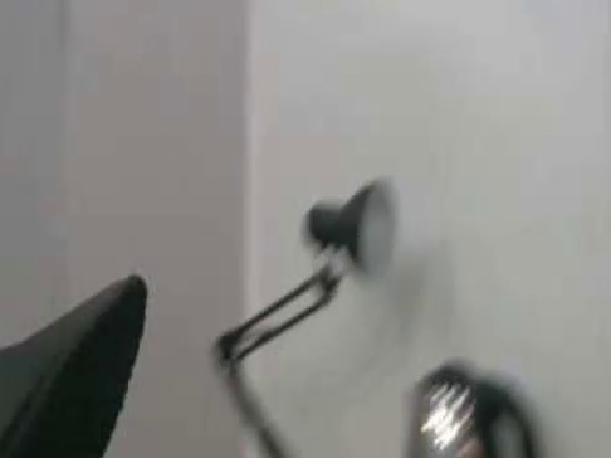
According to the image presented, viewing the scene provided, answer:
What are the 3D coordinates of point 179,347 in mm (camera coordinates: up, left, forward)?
(-192, 269, 1330)

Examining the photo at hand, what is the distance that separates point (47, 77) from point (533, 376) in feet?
3.275

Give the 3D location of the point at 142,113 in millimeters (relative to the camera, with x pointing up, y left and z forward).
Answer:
(181, 341, 1308)

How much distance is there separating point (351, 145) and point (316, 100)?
125mm

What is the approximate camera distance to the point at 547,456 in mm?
877

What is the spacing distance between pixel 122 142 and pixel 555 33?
2.812ft

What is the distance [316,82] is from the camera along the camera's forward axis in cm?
124.8

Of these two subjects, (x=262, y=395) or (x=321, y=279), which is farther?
(x=262, y=395)

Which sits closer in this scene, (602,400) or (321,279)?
(602,400)

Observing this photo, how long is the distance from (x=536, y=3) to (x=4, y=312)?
1.042 m

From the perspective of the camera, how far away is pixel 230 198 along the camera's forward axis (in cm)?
138.0

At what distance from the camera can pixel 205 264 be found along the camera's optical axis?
4.444ft

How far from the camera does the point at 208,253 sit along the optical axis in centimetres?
135.9

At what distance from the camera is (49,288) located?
123.4 cm

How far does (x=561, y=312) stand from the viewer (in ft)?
2.820

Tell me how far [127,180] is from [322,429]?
0.557m

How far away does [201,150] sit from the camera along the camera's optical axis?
1.357 meters

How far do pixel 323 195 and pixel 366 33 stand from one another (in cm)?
25.2

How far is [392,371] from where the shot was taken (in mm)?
1093

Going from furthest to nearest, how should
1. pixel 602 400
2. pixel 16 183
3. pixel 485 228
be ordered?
pixel 16 183 → pixel 485 228 → pixel 602 400

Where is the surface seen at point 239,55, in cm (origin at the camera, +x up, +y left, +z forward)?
(29.3, 14.8, 139.5)

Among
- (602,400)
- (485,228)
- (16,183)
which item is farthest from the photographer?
(16,183)

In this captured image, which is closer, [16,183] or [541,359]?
[541,359]
